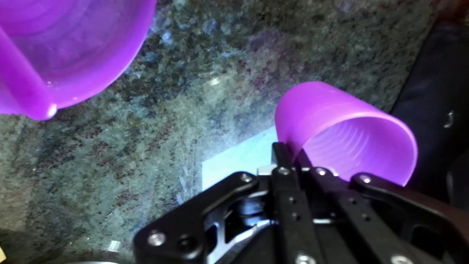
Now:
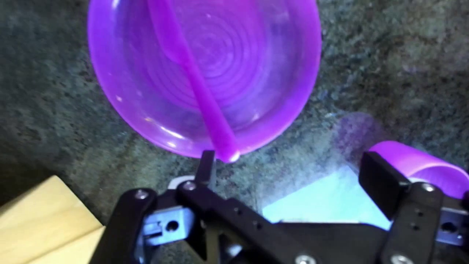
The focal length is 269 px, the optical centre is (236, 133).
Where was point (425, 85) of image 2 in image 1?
[342, 19]
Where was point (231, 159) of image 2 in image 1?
[41, 116]
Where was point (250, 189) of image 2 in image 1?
[128, 150]
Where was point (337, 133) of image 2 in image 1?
[233, 80]
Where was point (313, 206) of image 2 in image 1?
[210, 168]
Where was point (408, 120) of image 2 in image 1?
[319, 66]
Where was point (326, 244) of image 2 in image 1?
on the gripper
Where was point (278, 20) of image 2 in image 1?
out of view
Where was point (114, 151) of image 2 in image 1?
out of view
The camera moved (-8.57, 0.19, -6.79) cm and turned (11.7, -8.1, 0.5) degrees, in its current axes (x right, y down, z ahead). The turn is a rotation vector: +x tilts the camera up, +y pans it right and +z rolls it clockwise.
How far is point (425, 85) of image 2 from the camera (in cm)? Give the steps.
In image 1: (342, 19)
Lens distortion: small
Corrected for the turn = (342, 19) rotated by (-11.7, 8.1, -0.5) degrees = (379, 73)
Shift in x = 379 − 425 = -46 px
Pixels from centre = 379 − 236 = 143 px
Depth = (focal length × move right − pixels from centre × move ahead) ÷ shift = (269 × (-8.57) − 143 × (-6.79)) ÷ (-46) = (-2305.33 − (-970.97)) ÷ (-46) = -1334.36 ÷ (-46) = 29.0 cm
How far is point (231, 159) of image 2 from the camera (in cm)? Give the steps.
In image 1: (41, 116)
Lens distortion: small
Corrected for the turn = (41, 116) rotated by (-11.7, 8.1, -0.5) degrees = (93, 172)
Shift in x = 93 − 231 = -138 px
Pixels from centre = 93 − 236 = -143 px
Depth = (focal length × move right − pixels from centre × move ahead) ÷ shift = (269 × (-8.57) − (-143) × (-6.79)) ÷ (-138) = (-2305.33 − 970.97) ÷ (-138) = -3276.3 ÷ (-138) = 23.7 cm
